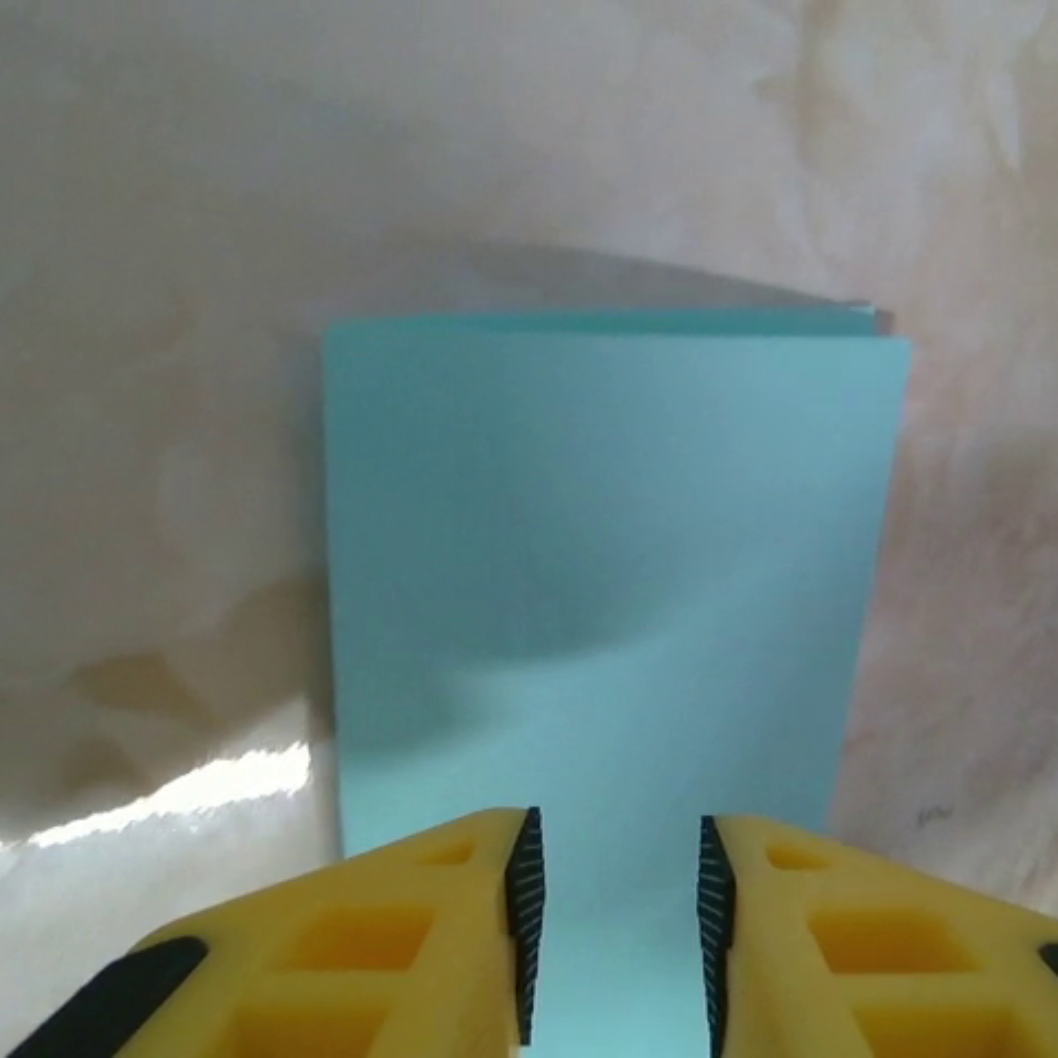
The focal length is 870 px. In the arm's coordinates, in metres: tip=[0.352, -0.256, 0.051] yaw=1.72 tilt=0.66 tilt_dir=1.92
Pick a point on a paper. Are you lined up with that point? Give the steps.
Paper: pixel (609, 552)
Where the gripper would land, going straight down: (475, 722)
Offset right in the image ≈ 0.021 m
Offset up in the image ≈ 0.021 m
Image right, in the arm's axes = (cos(yaw), sin(yaw)) = (cos(1.72), sin(1.72)) = (-0.149, 0.989)
Image up, in the arm's axes = (-sin(yaw), cos(yaw)) = (-0.989, -0.149)
Move = offset right × image right + offset up × image up = 0.021 × (-0.149, 0.989) + 0.021 × (-0.989, -0.149) = (-0.024, 0.018) m
Goal = tip + move = (0.352, -0.256) + (-0.024, 0.018) = (0.328, -0.238) m
Length of the move = √((-0.024)² + 0.018²) = 0.030 m
Lined up (within 0.02 m)? 0.030 ≥ 0.02, so no
